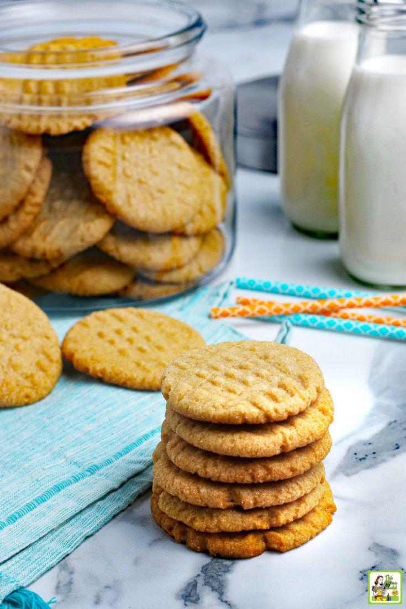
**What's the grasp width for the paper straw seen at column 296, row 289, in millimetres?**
In reality, the paper straw seen at column 296, row 289 is 7mm wide.

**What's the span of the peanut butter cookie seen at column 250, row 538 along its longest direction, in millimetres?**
Measured along its longest side, the peanut butter cookie seen at column 250, row 538 is about 67mm.

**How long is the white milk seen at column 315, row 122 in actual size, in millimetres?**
Measured along its longest side, the white milk seen at column 315, row 122 is about 121mm.

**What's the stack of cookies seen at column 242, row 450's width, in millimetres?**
The real-world width of the stack of cookies seen at column 242, row 450 is close to 65mm.

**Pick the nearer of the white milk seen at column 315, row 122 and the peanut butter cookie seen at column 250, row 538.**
The white milk seen at column 315, row 122 and the peanut butter cookie seen at column 250, row 538 differ in depth, and the closer of them is the peanut butter cookie.

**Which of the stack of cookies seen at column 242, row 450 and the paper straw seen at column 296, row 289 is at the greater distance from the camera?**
Measured from the camera, the farther of the stack of cookies seen at column 242, row 450 and the paper straw seen at column 296, row 289 is the paper straw.

